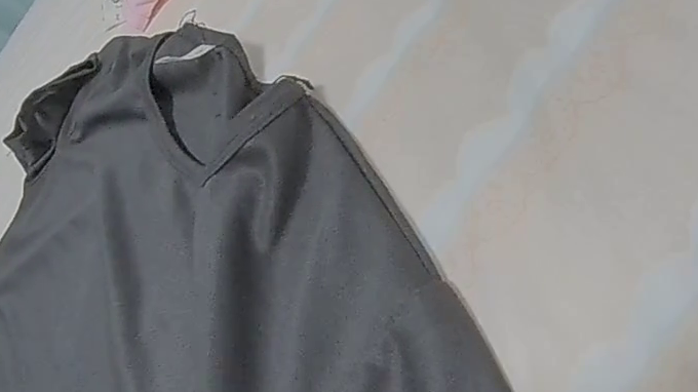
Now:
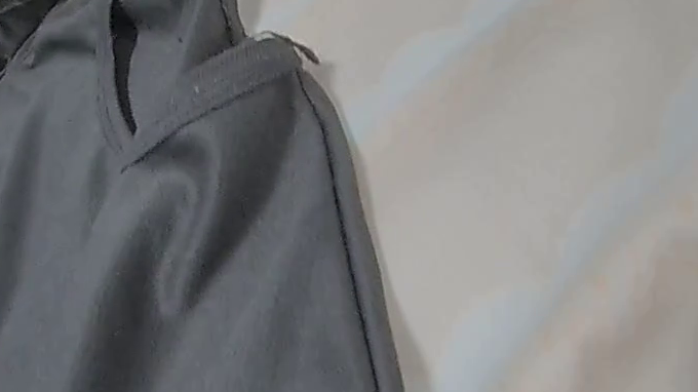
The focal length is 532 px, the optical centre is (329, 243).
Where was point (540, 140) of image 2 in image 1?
[445, 109]
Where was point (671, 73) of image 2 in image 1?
[507, 55]
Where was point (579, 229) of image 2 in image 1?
[469, 148]
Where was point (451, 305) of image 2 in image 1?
[414, 203]
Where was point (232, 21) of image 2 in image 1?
[249, 73]
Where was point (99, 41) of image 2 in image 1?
[146, 108]
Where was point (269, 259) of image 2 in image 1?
[314, 210]
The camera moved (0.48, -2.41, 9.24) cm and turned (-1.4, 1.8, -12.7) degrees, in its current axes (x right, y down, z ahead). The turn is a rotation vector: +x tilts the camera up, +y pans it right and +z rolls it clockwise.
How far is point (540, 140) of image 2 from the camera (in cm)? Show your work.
In image 1: (445, 109)
Lens distortion: too large to triangulate
Estimated depth ≈ 10.5 cm
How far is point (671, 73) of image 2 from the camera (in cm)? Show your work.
In image 1: (507, 55)
Lens distortion: too large to triangulate
Estimated depth ≈ 9.5 cm
